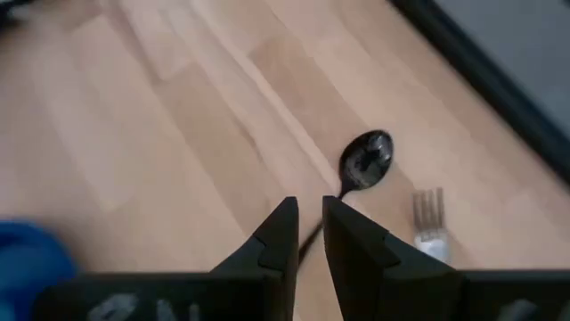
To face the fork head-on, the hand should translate 100 mm to the right and 78 mm down.
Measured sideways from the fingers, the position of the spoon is 56 mm to the right.
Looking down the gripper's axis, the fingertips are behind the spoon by 124 mm.
